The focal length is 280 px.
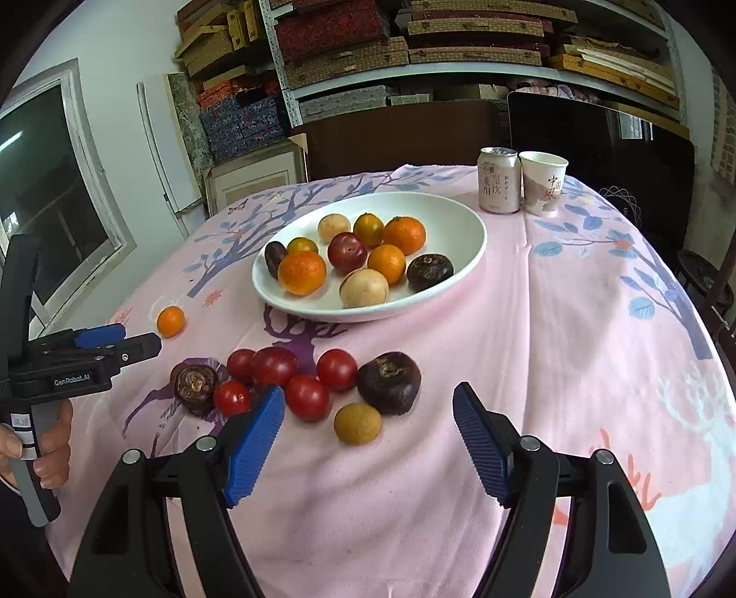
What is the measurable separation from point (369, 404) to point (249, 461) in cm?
10.9

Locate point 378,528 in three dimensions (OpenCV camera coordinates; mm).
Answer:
(5, 118, 123)

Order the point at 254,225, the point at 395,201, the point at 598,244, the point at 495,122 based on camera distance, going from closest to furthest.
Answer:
1. the point at 598,244
2. the point at 395,201
3. the point at 254,225
4. the point at 495,122

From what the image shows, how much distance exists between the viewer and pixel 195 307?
32.6 centimetres

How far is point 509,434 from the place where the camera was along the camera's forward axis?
7.6cm

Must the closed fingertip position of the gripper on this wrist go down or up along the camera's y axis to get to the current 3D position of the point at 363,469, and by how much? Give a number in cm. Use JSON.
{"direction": "down", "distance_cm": 5.8}

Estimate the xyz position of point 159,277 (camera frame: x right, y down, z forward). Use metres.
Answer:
(-0.393, -0.068, 0.421)

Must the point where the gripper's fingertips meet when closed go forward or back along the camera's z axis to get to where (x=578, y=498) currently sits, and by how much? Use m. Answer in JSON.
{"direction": "back", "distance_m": 0.075}

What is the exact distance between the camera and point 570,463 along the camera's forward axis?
64mm

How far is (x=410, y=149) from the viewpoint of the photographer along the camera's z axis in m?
1.004

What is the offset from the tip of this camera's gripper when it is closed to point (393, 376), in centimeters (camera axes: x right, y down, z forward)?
(1.4, 0.4, 4.9)

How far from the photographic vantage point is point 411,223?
0.283 meters

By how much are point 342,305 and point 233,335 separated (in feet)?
0.390

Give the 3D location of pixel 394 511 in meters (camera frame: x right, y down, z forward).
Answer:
(0.014, 0.110, 0.130)

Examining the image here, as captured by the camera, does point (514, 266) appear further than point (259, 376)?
Yes

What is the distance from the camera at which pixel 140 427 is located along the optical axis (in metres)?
0.196

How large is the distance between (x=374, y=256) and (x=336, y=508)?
20.4 cm

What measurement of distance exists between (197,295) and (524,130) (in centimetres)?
110.1

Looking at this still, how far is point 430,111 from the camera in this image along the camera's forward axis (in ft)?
2.899

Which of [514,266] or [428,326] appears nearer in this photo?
[428,326]

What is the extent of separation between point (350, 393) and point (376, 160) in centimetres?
111.9

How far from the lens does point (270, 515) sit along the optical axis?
13.6 cm

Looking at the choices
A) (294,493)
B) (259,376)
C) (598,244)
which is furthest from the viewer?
(598,244)

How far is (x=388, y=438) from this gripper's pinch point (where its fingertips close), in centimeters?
5.7

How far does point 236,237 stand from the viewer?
47.5 centimetres

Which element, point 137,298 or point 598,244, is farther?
point 137,298

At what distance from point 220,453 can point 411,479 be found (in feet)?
0.379
